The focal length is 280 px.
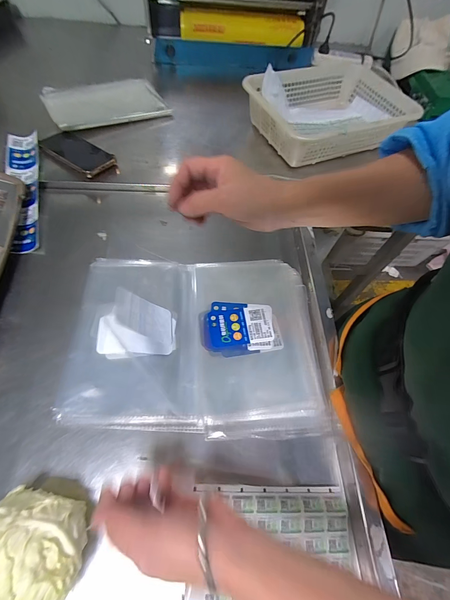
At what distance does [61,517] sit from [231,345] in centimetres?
27.3

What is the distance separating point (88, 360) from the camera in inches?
16.03

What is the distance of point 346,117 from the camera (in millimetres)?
752

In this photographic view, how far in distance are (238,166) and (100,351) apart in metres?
0.32

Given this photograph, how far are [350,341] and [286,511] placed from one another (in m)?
0.22

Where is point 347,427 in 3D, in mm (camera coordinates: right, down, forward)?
(156, 163, 361)

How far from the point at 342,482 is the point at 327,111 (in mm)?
863

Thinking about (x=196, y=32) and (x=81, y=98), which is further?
(x=196, y=32)

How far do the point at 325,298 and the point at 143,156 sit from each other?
0.90 m

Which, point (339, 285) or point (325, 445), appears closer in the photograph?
point (325, 445)

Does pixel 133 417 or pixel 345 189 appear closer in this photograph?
pixel 345 189

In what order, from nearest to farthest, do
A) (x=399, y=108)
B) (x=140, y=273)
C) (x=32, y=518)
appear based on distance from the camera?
(x=32, y=518) < (x=140, y=273) < (x=399, y=108)

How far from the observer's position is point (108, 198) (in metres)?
0.59

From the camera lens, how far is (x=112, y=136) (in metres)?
0.64

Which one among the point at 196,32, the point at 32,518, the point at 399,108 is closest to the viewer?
the point at 32,518

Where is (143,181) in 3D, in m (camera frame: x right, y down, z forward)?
(-0.170, -0.250, 0.594)

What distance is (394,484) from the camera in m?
0.30

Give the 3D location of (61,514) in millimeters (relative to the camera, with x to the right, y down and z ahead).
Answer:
(-167, 219, 289)

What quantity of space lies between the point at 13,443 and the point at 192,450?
227 millimetres

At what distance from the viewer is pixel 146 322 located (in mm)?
390

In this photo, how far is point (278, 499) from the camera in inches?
13.16

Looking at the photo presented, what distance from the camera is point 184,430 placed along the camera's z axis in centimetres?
37.8

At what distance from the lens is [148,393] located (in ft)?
1.30
